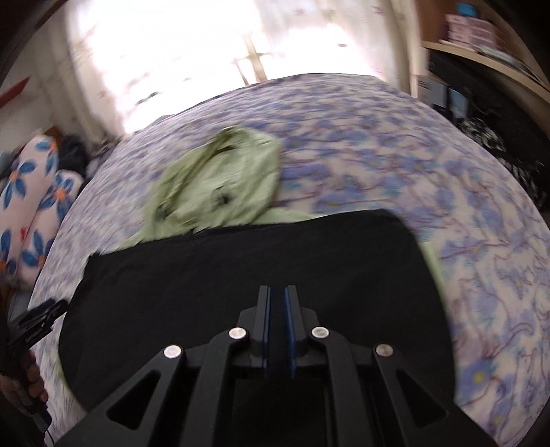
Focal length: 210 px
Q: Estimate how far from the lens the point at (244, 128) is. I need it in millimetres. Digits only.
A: 441
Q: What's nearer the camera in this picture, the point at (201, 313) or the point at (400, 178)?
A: point at (201, 313)
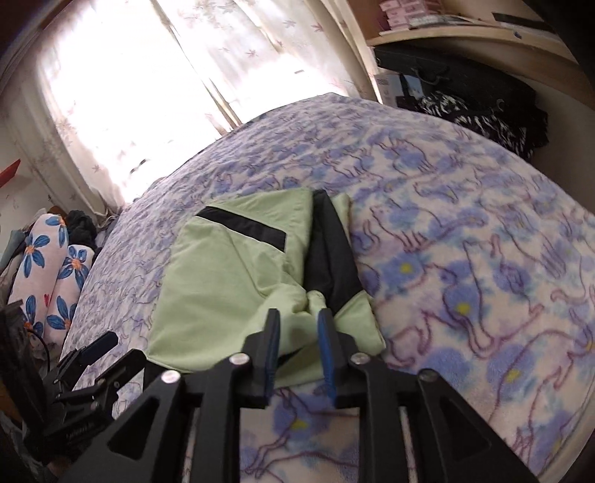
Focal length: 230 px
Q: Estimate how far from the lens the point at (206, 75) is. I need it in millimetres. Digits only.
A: 868
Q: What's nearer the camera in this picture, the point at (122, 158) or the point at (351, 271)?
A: point at (351, 271)
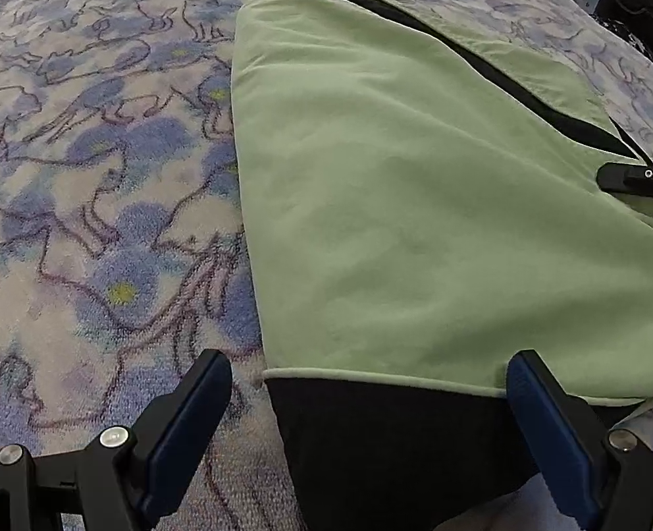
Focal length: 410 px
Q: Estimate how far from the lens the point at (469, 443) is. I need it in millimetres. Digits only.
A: 109
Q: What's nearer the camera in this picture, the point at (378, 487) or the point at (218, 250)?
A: point at (378, 487)
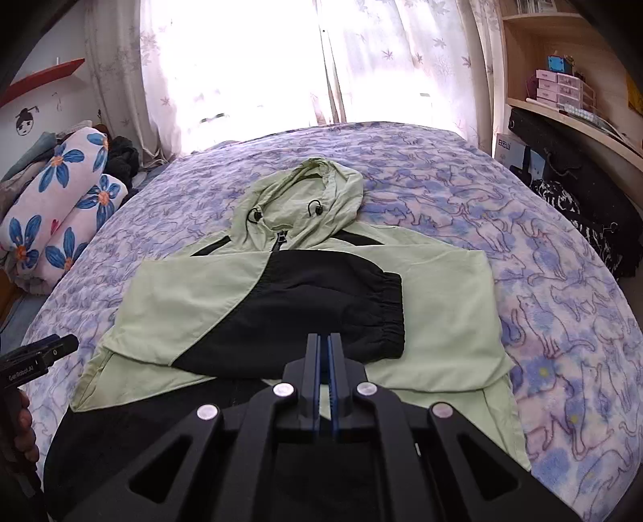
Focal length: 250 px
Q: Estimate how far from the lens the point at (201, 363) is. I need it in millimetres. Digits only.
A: 238
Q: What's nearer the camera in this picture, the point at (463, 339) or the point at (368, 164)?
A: point at (463, 339)
